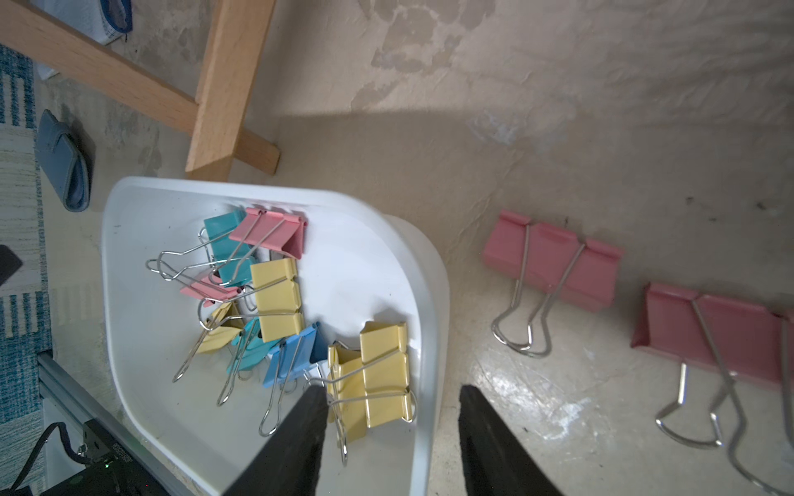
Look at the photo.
Prompt: Required end-effector translation to the pink clip at x=285, y=240? Answer in cm. Round it. Number only. Use signs: + is left and down and forward.
Response: 7, -1, 10

